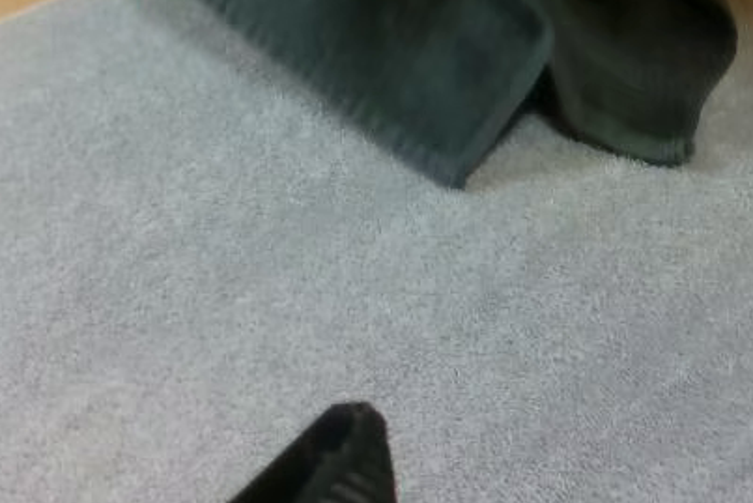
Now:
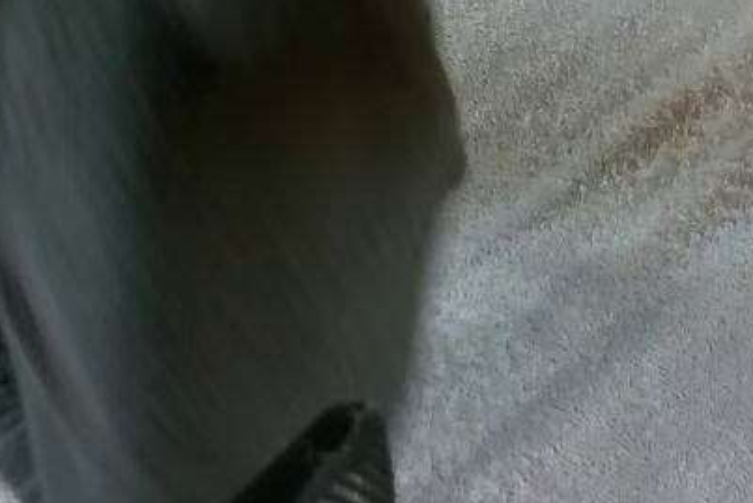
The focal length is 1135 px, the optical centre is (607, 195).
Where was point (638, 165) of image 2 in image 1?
out of view
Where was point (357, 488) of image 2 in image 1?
on the gripper
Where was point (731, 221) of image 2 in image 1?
out of view
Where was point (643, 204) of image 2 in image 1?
out of view
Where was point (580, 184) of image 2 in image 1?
out of view
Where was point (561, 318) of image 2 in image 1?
out of view
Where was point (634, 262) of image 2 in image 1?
out of view
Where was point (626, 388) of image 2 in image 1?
out of view
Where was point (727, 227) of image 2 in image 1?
out of view
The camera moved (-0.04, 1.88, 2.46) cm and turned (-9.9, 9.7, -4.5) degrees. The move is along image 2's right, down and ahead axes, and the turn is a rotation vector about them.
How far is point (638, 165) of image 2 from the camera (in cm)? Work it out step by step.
In image 1: out of view, so can't triangulate
Estimated depth ≈ 43.7 cm
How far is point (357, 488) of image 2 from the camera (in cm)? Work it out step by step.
In image 1: it moves with the camera, so can't triangulate
Estimated depth ≈ 9.8 cm
